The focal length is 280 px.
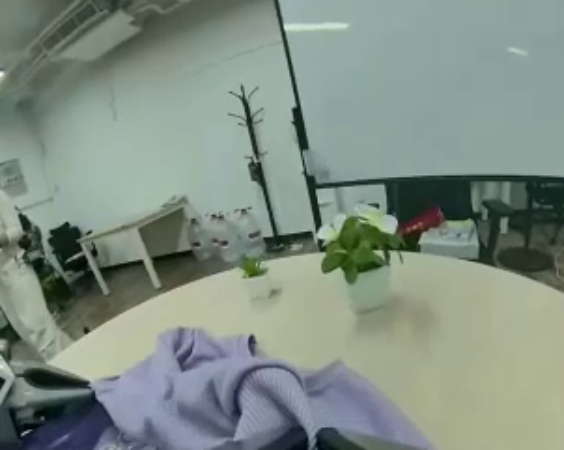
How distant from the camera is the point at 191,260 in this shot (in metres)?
3.55

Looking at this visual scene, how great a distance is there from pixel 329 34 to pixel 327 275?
0.83 metres

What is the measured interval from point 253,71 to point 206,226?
1754mm

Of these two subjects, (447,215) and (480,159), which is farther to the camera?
(447,215)

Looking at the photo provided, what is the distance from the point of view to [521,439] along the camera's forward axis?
135 mm

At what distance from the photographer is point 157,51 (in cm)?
312.9

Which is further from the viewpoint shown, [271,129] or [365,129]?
[271,129]

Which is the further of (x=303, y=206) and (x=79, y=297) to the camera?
(x=79, y=297)

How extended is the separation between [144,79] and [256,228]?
229.3 cm

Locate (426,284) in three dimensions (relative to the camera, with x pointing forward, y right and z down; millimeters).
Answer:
(412, 233, 90)

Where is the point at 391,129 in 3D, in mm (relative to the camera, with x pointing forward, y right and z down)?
(879, 341, -318)

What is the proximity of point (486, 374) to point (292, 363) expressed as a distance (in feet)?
0.73

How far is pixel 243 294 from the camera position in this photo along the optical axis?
54.9 cm

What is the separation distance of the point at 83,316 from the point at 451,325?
11.880ft

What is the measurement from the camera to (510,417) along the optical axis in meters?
0.16

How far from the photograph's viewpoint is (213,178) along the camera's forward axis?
3288 mm

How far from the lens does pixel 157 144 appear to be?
11.213 feet

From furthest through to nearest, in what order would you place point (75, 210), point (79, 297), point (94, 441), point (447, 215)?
point (75, 210), point (79, 297), point (447, 215), point (94, 441)

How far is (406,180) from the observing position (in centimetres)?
89.3

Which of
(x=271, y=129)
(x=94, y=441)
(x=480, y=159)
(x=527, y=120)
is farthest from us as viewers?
(x=271, y=129)

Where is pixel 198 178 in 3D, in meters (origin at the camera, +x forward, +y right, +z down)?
(3.345, -0.962, -0.556)

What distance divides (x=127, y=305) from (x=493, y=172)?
3.15 metres

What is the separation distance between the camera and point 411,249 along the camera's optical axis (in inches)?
49.25
